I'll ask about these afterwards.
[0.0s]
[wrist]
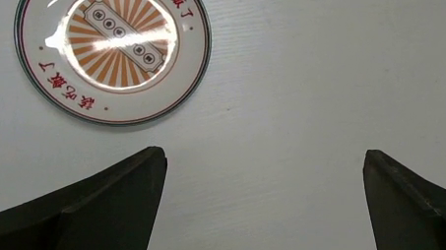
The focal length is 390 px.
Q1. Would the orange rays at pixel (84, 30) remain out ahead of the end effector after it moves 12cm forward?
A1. Yes

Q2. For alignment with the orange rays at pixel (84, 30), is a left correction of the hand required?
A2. Yes

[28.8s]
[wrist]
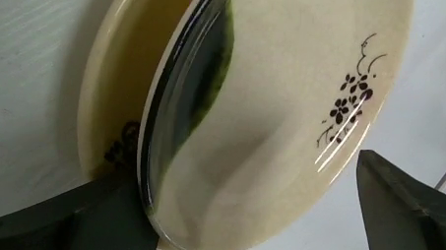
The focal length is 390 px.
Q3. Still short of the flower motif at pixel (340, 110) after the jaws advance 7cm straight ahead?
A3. No

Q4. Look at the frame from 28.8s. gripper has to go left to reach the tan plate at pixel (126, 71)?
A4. Yes

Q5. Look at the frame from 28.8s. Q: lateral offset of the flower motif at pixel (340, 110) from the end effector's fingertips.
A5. Right: 3.9cm

